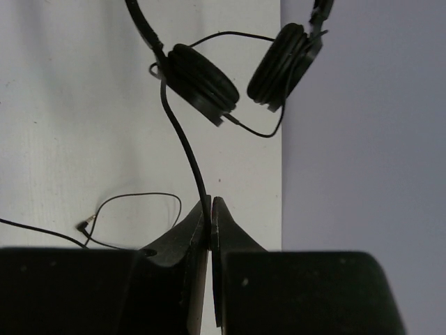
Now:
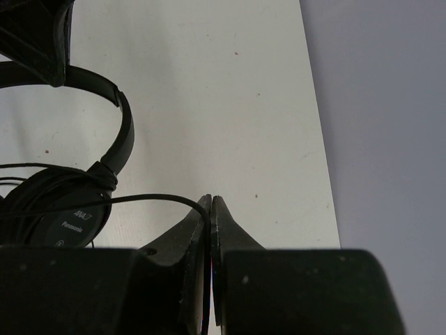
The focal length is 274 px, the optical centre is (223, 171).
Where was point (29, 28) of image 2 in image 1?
out of view
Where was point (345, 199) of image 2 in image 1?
[293, 192]
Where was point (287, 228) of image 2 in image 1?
[242, 214]
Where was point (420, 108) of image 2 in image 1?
[371, 121]
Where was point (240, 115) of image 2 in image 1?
hidden
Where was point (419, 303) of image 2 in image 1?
hidden
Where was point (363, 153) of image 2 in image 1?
[316, 152]
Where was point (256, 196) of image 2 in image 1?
[219, 180]
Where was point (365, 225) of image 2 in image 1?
[306, 216]
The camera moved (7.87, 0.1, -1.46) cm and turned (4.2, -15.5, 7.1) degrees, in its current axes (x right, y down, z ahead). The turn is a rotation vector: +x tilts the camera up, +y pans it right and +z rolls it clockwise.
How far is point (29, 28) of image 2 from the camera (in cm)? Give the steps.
Match in image 1: out of view, so can't triangulate
Estimated depth: about 19.9 cm
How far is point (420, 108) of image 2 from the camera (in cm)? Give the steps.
Match in image 1: (371, 121)
Lens distortion: small
With the camera's turn undone = (371, 121) rotated by (-4.2, 15.5, -7.1) degrees = (474, 107)
Shift in x = 474 - 420 = 54 px
Pixels from centre = 474 - 223 = 251 px
Depth = (focal length * move right - pixels from centre * move ahead) / shift = (274 * 7.87 - 251 * (-1.46)) / 54 = (2156.38 - (-366.46)) / 54 = 2522.84 / 54 = 46.7 cm
